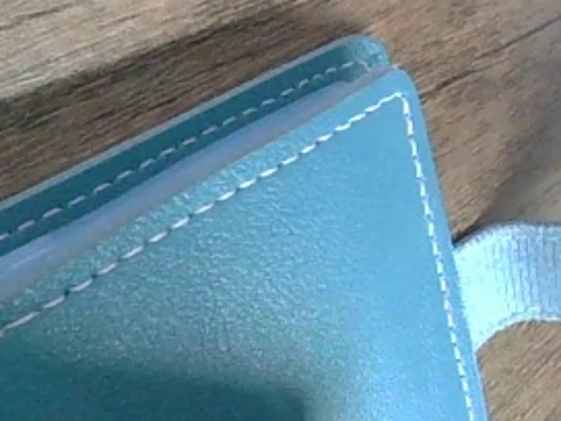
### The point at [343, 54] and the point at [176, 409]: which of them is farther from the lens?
point at [343, 54]

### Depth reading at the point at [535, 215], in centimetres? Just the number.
14.9

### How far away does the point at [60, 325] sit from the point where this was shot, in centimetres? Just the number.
7.4

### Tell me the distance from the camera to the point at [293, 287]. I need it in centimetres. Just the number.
9.0

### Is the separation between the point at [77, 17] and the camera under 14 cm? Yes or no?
yes

